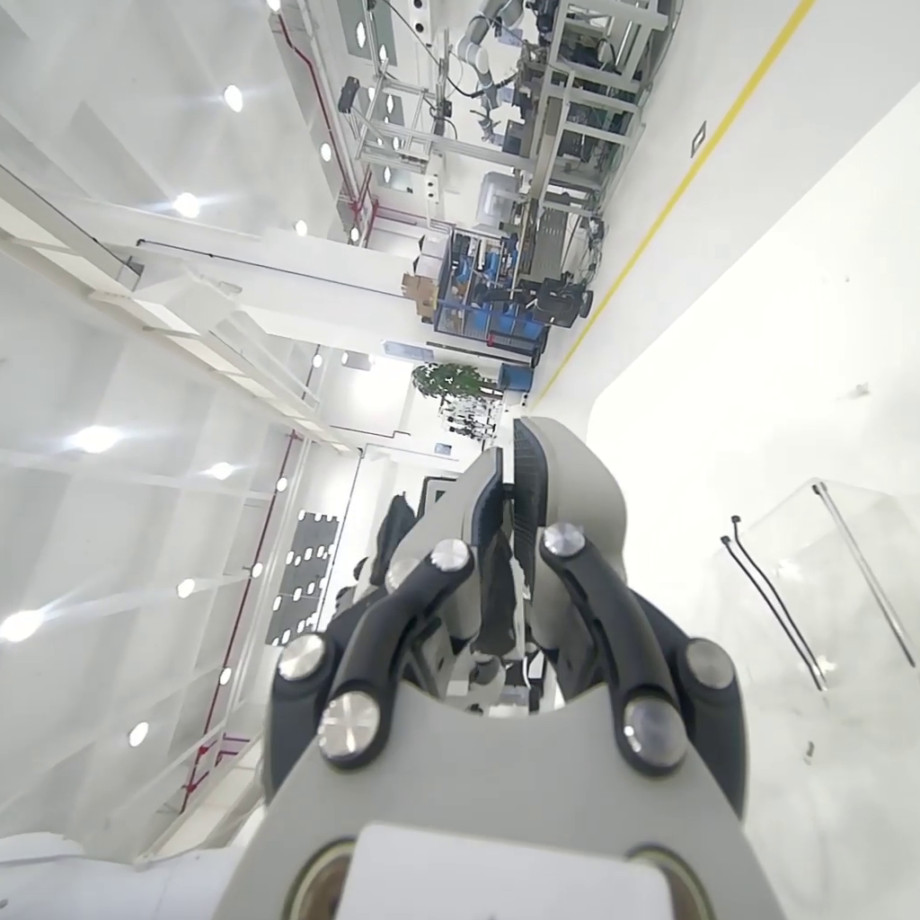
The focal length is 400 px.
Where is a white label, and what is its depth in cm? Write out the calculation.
Pixel: (417, 888)
Opposite edges: (345, 886), (667, 886)
Size in the image = 667 - 345 = 322 px
True size: about 3.5 cm
Depth = focal length * true size / size in the image = 400 * 3.5 / 322 = 4.3 cm
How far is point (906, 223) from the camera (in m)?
0.23
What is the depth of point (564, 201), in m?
3.93
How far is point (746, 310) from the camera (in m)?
0.37
